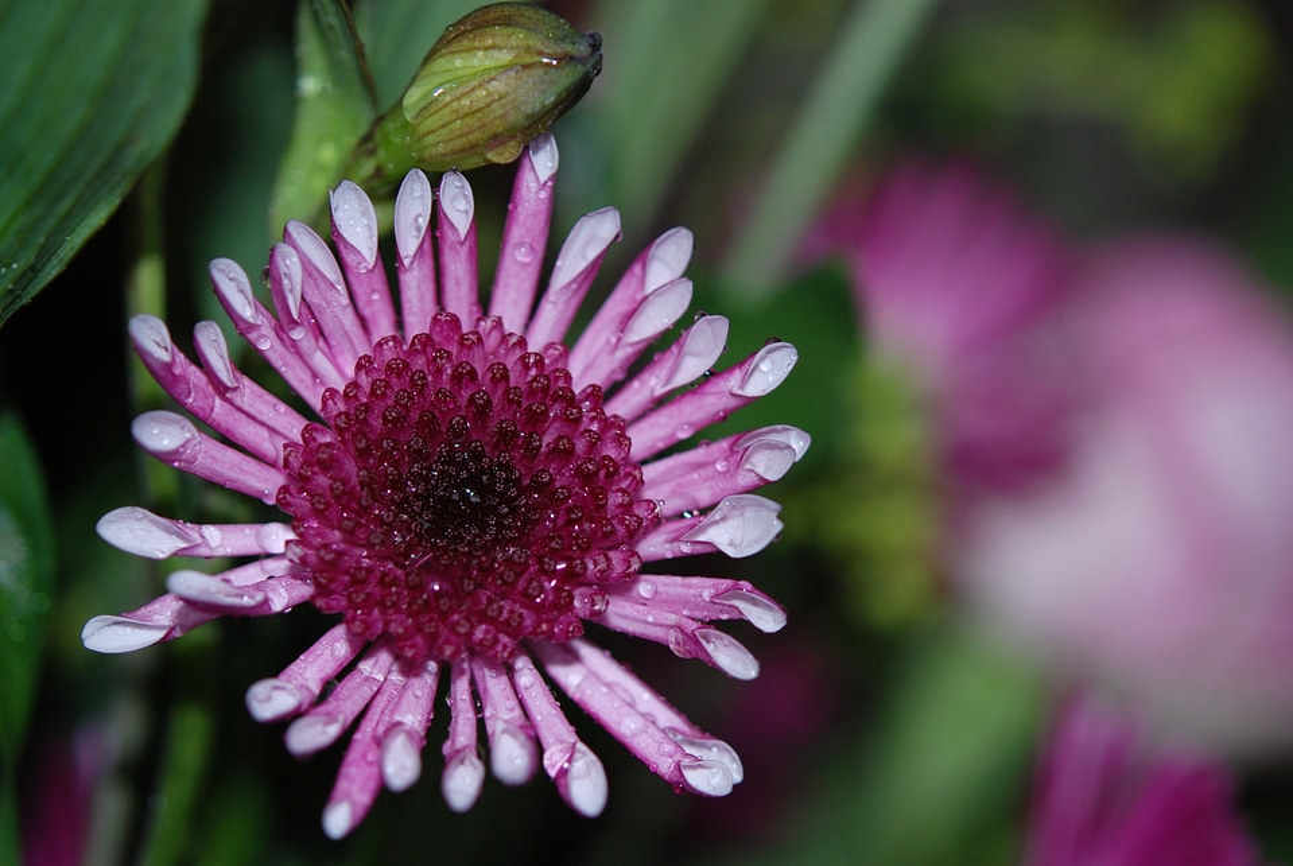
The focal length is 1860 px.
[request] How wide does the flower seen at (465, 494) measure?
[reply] 55mm.
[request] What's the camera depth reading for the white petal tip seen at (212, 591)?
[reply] 134mm.
